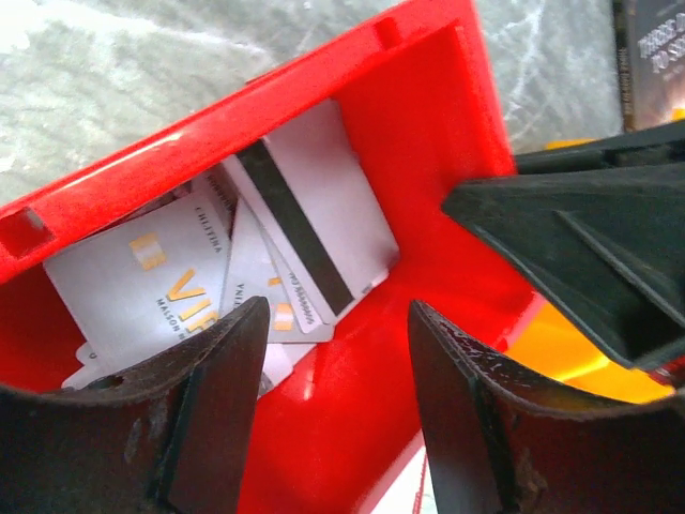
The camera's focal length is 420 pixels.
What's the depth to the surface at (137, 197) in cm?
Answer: 8.1 centimetres
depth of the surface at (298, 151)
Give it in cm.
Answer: 16.4 centimetres
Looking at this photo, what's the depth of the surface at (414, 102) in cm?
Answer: 14.1 centimetres
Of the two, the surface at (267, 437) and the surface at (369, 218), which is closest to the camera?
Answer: the surface at (267, 437)
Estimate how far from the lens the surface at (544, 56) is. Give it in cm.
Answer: 26.8 centimetres
